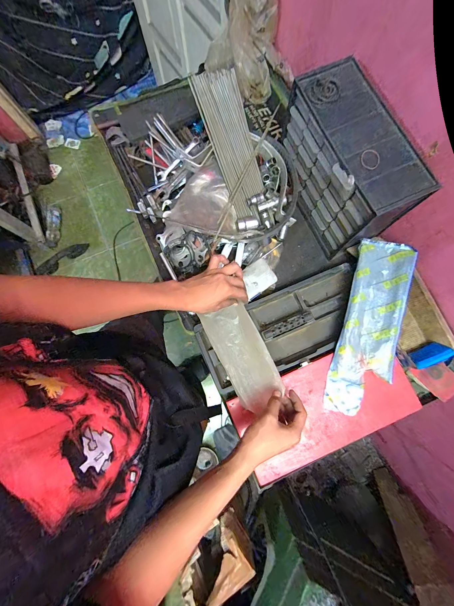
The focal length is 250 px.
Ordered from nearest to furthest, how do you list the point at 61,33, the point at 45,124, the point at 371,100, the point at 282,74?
the point at 371,100 < the point at 282,74 < the point at 61,33 < the point at 45,124

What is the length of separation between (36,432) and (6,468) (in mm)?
36

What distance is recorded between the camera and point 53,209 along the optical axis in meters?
1.364

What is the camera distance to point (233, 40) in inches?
24.49

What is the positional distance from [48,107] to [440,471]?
258.8 cm

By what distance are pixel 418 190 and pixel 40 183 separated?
1.779 meters

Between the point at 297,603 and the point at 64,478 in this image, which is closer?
the point at 64,478

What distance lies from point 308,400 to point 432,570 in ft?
2.874

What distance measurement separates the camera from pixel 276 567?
81.0 cm

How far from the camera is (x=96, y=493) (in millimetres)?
243

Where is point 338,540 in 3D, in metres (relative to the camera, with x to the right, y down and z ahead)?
(0.473, 1.009, 1.077)

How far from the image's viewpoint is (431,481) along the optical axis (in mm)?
1015

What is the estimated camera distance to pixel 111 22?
4.030 feet

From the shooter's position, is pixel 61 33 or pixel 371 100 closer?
pixel 371 100

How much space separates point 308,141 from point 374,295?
338 millimetres

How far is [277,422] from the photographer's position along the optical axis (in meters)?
0.421

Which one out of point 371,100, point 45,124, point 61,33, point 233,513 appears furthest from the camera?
point 45,124

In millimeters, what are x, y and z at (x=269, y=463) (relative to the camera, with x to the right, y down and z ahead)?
(87, 328, 517)

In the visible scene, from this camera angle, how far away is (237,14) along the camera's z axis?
0.579 metres

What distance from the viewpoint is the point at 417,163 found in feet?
1.383

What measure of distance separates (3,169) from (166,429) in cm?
159.5

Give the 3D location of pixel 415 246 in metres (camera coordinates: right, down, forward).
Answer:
(0.387, -0.117, 0.519)
